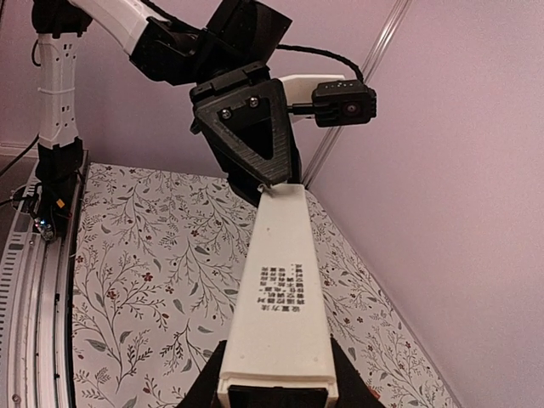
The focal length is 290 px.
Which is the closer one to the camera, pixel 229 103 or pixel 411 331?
pixel 229 103

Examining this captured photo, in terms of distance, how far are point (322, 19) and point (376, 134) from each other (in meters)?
0.37

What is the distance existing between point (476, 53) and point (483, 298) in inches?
23.32

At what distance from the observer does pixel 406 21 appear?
2.331ft

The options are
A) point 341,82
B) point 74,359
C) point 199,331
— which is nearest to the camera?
point 341,82

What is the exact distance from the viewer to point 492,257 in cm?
50.3

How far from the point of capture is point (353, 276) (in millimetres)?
716

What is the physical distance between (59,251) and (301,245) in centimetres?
48.9

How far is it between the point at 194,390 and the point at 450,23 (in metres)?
0.91

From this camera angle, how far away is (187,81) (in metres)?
0.28

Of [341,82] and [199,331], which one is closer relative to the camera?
[341,82]

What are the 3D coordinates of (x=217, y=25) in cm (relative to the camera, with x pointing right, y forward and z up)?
(-5.5, 24.5, 17.3)

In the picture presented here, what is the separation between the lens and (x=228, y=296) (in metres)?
0.51

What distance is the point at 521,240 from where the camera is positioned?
1.480 ft

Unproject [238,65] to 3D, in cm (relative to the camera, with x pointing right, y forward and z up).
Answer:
(-3.3, 25.8, 13.3)

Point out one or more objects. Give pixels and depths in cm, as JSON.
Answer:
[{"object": "remote", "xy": [281, 289], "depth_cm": 9.3}]

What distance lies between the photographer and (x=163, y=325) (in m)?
0.41

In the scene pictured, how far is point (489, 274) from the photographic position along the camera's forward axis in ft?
1.65
